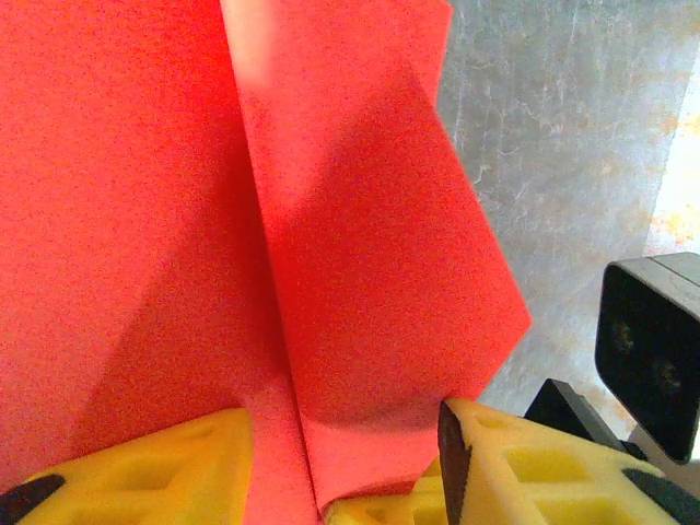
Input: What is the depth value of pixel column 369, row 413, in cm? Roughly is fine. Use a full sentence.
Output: From where the picture was taken, pixel column 369, row 413 is about 10 cm away.
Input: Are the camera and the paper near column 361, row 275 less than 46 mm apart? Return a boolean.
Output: False
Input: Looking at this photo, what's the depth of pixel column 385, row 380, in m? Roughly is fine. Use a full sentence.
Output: Pixel column 385, row 380 lies at roughly 0.09 m from the camera.
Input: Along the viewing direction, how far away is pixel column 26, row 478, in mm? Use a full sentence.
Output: The distance from the camera to pixel column 26, row 478 is 65 mm.
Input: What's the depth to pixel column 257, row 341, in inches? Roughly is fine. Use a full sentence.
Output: Measured from the camera, pixel column 257, row 341 is 4 in away.
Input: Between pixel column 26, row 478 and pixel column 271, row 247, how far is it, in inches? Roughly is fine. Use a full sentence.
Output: The 3D distance between pixel column 271, row 247 and pixel column 26, row 478 comes to 2 in.
